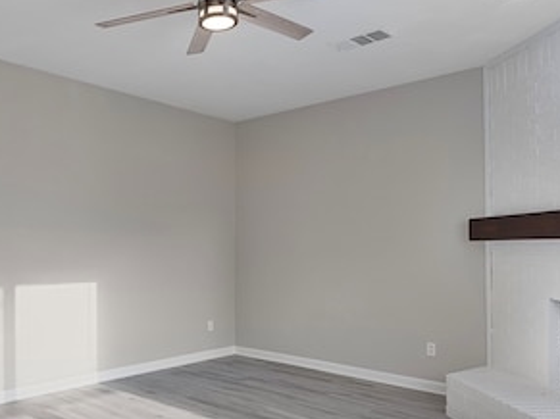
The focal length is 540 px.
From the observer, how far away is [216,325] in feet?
20.6

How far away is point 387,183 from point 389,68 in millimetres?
1108

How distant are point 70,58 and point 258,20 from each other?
6.50ft

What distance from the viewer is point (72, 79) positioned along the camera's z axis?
4790 millimetres

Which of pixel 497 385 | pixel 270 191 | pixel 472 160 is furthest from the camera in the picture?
pixel 270 191

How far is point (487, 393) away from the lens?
156 inches

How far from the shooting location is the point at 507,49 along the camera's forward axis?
15.4 feet

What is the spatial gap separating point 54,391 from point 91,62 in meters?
2.87

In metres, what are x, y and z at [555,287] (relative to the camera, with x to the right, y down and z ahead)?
(1.85, 0.56, 4.22)

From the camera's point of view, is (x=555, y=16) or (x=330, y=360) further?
(x=330, y=360)

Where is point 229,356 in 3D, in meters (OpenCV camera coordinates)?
(-0.62, 1.74, 6.31)

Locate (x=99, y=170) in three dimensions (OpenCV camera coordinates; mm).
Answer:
(-1754, -381, 5024)

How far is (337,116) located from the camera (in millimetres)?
5895

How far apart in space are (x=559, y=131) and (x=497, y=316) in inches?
58.8

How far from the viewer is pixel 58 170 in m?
4.64

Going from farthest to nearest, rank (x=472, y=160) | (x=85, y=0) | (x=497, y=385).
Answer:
(x=472, y=160) > (x=497, y=385) > (x=85, y=0)

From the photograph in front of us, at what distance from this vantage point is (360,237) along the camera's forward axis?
568 cm

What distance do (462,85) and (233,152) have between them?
261cm

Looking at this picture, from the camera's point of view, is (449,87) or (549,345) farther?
(449,87)

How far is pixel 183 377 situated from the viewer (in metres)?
5.24

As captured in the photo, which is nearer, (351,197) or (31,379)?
(31,379)

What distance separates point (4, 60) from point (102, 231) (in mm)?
1754

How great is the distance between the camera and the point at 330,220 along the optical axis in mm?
5892
